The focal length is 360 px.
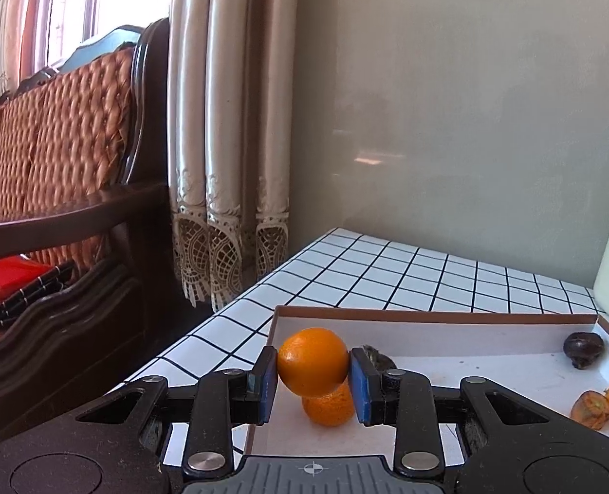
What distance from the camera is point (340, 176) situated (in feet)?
2.021

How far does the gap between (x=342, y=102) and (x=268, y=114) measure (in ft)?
0.418

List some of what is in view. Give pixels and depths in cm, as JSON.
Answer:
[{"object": "brown fruit", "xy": [590, 409], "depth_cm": 19.6}, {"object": "shallow white box", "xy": [484, 356], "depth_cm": 29.8}, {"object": "dark fruit", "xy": [582, 348], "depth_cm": 26.3}, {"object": "wooden sofa", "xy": [46, 224], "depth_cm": 41.6}]

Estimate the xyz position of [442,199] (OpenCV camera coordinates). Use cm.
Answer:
(21.9, -7.8, 54.8)

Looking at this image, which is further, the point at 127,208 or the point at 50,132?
the point at 50,132

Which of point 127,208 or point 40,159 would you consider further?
point 40,159

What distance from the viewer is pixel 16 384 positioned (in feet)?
1.341

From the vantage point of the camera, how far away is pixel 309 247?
537 mm

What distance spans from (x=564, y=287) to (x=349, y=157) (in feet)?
1.331

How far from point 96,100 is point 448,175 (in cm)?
69.7

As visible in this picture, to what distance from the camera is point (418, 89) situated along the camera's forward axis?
51.4cm

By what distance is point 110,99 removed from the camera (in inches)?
24.03

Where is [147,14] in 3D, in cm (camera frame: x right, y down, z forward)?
(-49.2, -73.5, 89.1)

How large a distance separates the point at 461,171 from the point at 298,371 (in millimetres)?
488

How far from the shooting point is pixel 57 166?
2.329ft

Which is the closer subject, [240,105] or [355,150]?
[240,105]

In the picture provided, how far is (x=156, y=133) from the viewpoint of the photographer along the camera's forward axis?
0.611 meters

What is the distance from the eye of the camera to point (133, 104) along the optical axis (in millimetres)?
600
